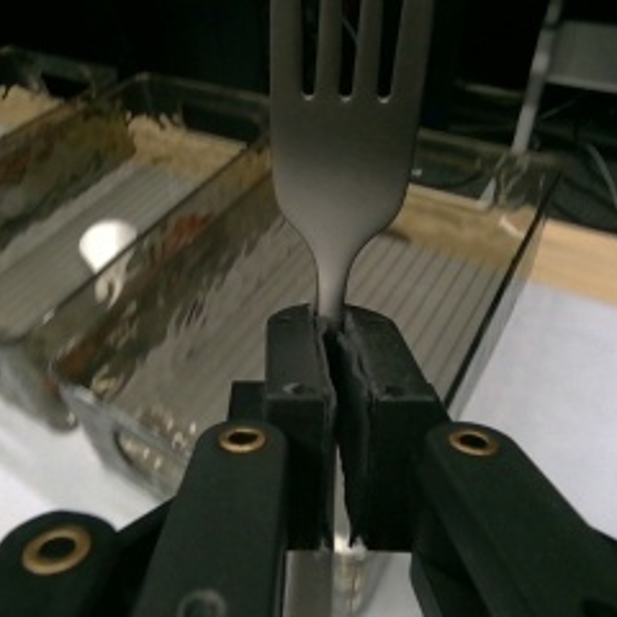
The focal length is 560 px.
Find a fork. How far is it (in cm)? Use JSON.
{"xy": [343, 134], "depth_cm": 9.4}
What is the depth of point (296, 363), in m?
0.085
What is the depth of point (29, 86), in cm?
55.1
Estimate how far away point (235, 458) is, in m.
0.066
